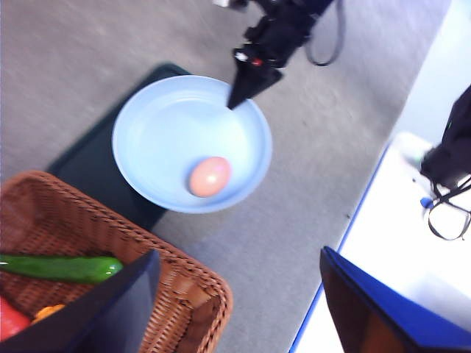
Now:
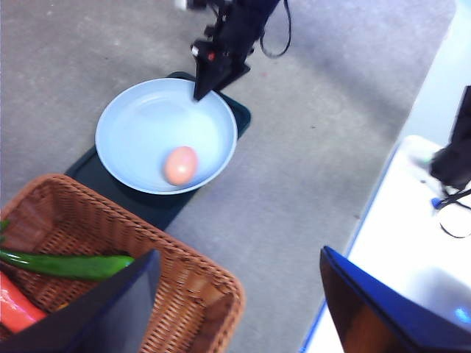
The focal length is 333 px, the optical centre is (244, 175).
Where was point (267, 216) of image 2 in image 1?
[256, 215]
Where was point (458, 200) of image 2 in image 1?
[449, 200]
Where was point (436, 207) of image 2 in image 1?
[426, 207]
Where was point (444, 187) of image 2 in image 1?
[434, 187]
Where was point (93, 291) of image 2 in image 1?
on the gripper
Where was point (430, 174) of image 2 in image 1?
[421, 173]
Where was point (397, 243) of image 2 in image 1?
[387, 243]
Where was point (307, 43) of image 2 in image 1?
hidden
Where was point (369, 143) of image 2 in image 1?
[361, 141]
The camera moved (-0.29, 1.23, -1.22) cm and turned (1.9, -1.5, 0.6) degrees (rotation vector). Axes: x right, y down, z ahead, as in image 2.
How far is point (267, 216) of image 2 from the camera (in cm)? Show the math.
In image 1: (256, 215)
Lens distortion: small
With the camera's turn undone = (256, 215) rotated by (-1.9, 1.5, -0.6) degrees = (265, 226)
Shift in y = 226 - 216 = 10 px
Pixels from centre = 226 - 175 = 51 px
Depth = (focal length * move down - pixels from centre * move ahead) / shift = (333 * 1.23 - 51 * (-1.22)) / 10 = (409.59 - (-62.22)) / 10 = 471.81 / 10 = 47.2 cm
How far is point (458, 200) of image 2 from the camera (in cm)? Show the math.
In image 1: (449, 200)
Lens distortion: small
With the camera's turn undone = (449, 200) rotated by (-1.9, 1.5, -0.6) degrees = (462, 209)
Shift in y = 209 - 200 = 9 px, too small to triangulate
Estimated depth: about 50.6 cm
